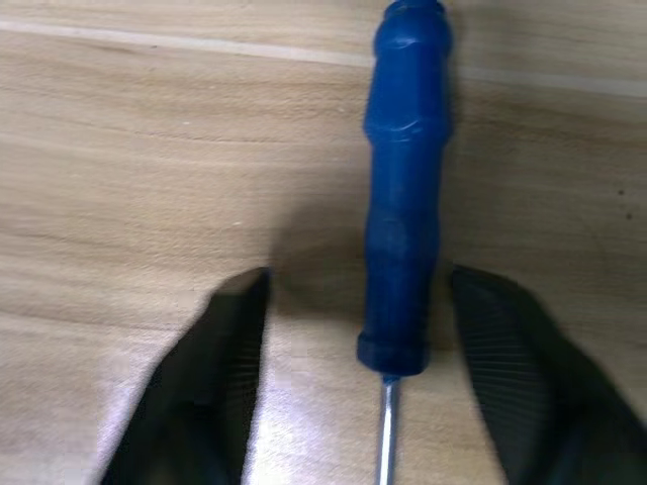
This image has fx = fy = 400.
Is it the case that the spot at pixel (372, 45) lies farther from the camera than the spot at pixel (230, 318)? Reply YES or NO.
YES

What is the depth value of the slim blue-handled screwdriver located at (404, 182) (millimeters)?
about 91 mm

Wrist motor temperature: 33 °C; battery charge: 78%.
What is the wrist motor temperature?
The wrist motor temperature is 33 °C.

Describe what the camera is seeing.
A screwdriver with a blue handle and a thin metal shaft lies on a pale wood-grain surface. Two dark gripper fingers reach in from the bottom, one on either side of it.

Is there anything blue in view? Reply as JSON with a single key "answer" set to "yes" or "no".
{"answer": "yes"}

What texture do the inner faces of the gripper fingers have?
Fine parallel ridges

